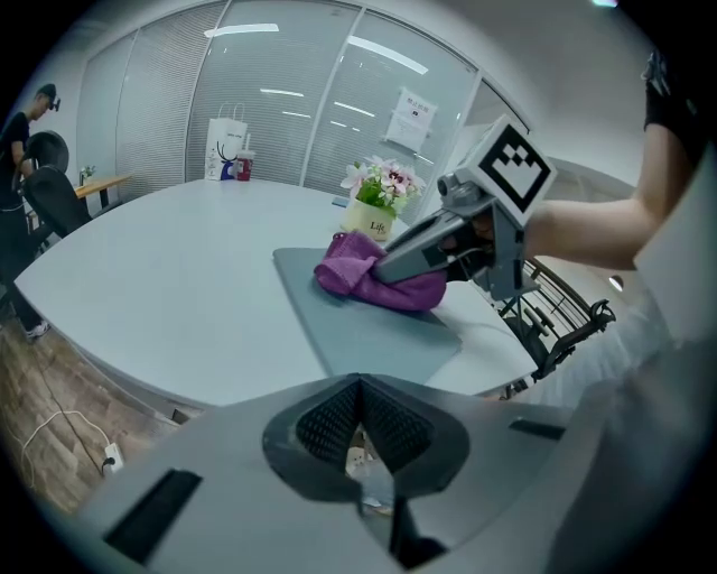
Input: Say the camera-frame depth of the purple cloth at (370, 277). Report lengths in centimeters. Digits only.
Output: 18.2
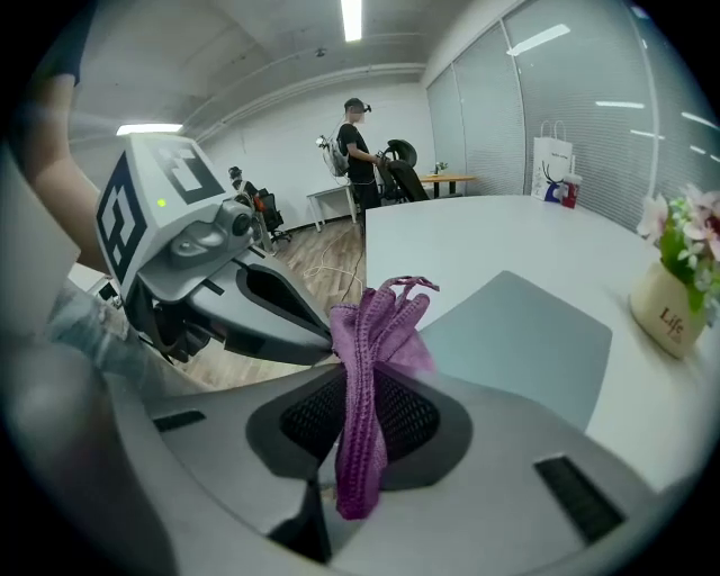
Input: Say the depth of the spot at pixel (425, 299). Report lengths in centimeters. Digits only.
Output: 12.9
